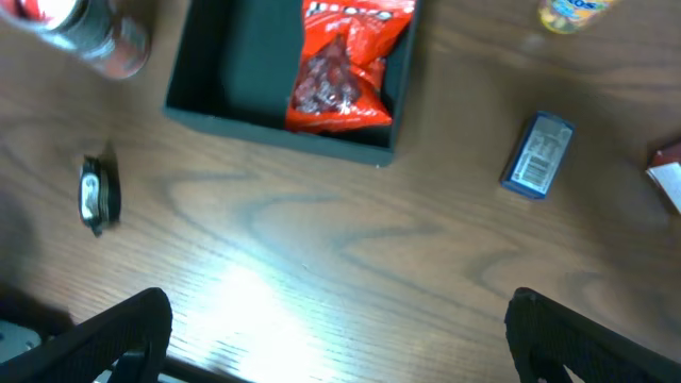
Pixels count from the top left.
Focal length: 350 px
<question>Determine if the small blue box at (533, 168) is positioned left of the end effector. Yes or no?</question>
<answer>No</answer>
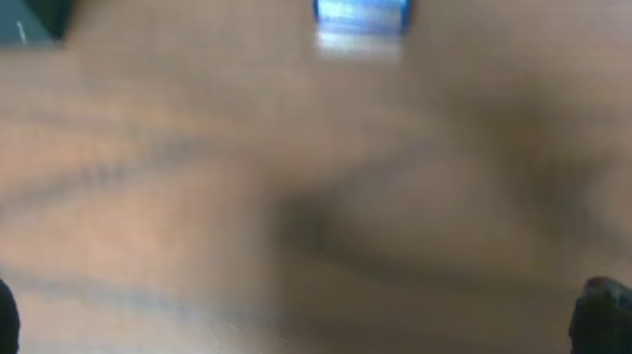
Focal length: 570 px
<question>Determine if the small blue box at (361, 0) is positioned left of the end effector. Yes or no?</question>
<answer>No</answer>
